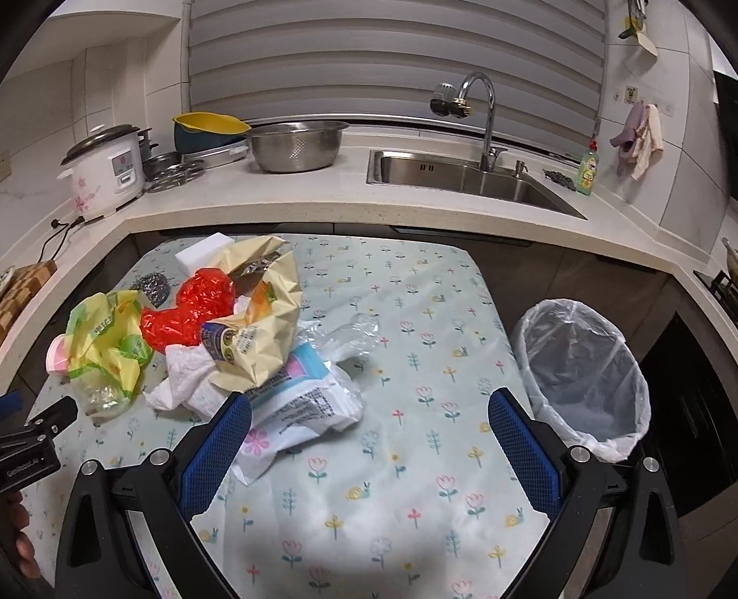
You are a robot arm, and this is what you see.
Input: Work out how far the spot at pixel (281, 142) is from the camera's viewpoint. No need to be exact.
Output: 590 mm
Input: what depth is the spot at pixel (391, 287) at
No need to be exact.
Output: 412 mm
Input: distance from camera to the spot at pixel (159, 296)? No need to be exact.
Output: 368 mm
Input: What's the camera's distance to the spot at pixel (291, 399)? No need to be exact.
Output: 203 mm
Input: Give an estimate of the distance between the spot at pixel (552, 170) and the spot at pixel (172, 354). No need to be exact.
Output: 1286 mm
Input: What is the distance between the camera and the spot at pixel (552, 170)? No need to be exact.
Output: 929 mm
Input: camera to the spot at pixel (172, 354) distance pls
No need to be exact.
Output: 211 mm
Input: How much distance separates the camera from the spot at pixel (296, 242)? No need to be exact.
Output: 514 mm
